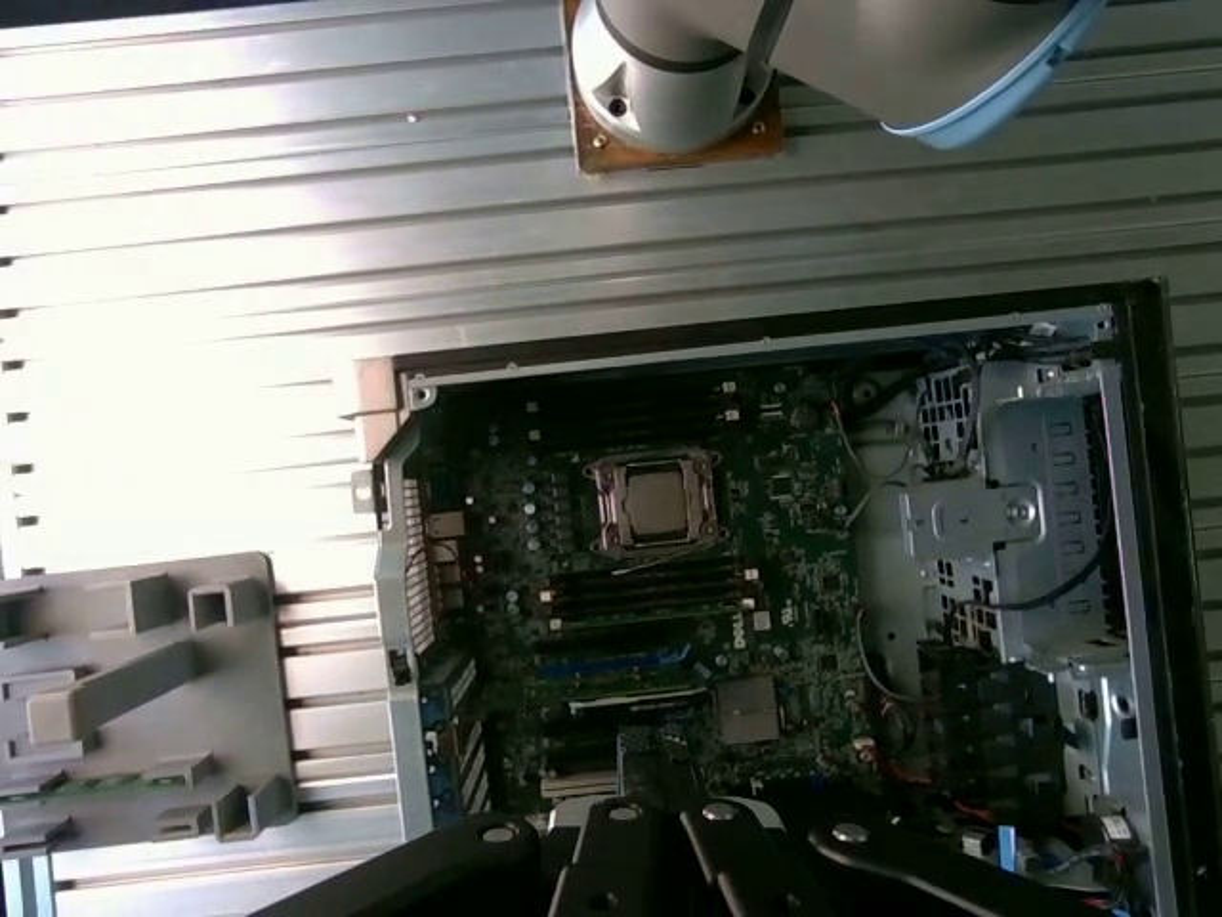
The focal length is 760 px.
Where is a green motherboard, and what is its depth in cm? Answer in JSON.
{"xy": [652, 545], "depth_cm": 55.1}
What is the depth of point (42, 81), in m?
0.57
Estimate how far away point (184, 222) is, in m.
0.57
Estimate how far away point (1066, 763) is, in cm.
47.9
